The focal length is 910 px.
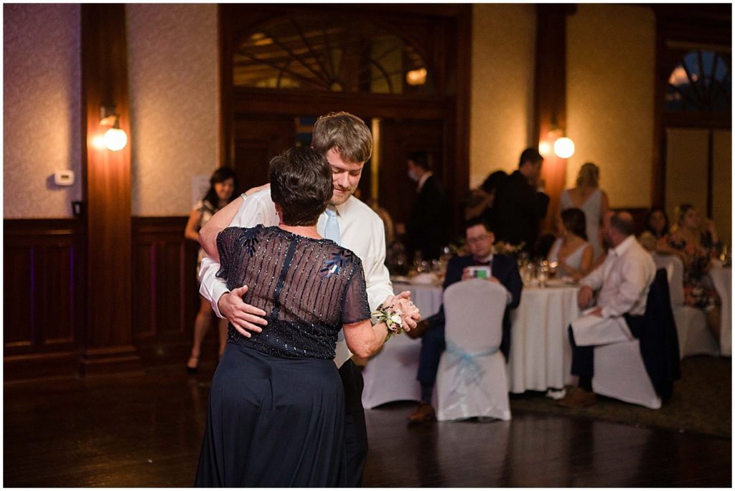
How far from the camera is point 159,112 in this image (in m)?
7.12

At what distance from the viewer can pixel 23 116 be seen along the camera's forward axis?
6.66 metres

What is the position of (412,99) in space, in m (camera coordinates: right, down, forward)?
(0.41, -1.33, 8.30)

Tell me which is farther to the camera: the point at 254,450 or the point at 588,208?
the point at 588,208

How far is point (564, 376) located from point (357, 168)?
13.1ft

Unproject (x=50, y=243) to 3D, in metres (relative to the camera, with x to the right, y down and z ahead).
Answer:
(-2.35, -0.02, 6.74)

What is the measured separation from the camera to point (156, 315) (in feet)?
23.5

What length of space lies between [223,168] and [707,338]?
4.17 m

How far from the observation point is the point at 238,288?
230 cm

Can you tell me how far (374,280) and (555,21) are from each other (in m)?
6.70

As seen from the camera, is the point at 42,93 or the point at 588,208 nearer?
the point at 42,93

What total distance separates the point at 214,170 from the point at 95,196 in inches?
36.6

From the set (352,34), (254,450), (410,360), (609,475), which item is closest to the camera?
(254,450)

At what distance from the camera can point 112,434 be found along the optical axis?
5031 millimetres

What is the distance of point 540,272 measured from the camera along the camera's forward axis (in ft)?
20.3

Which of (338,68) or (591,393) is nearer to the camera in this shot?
(591,393)

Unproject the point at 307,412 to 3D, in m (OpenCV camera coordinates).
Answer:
(-0.15, 0.43, 2.34)

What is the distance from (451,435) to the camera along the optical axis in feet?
16.6

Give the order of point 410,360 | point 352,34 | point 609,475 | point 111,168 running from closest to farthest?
point 609,475 → point 410,360 → point 111,168 → point 352,34

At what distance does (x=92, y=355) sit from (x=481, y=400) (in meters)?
3.05

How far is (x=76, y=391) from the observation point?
247 inches

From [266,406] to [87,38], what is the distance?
5086 mm

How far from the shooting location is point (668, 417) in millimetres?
5457
